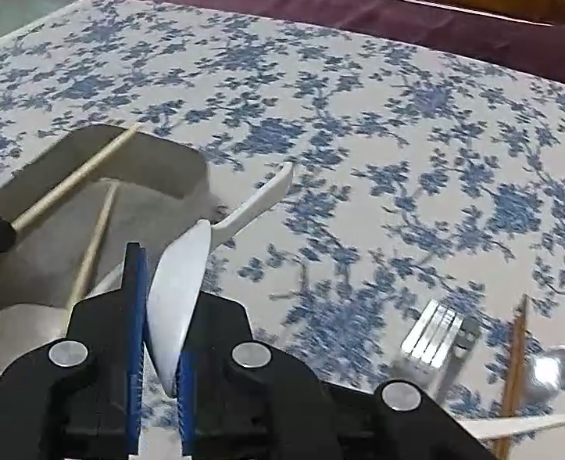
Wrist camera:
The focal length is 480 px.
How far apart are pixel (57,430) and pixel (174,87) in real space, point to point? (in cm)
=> 47.4
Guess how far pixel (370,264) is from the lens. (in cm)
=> 32.9
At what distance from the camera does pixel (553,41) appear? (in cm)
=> 91.5
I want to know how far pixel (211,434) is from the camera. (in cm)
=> 7.2
